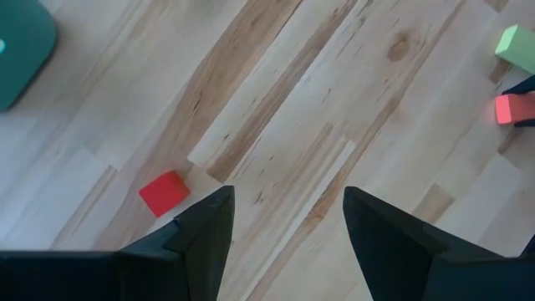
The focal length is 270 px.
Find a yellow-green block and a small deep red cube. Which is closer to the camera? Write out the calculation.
Yellow-green block: at (515, 50), depth ≈ 27.9 cm
Small deep red cube: at (165, 191), depth ≈ 23.2 cm
Depths: 23.2 < 27.9
Closer: small deep red cube
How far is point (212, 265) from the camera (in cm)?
7.8
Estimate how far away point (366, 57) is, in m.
0.276
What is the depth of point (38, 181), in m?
0.247
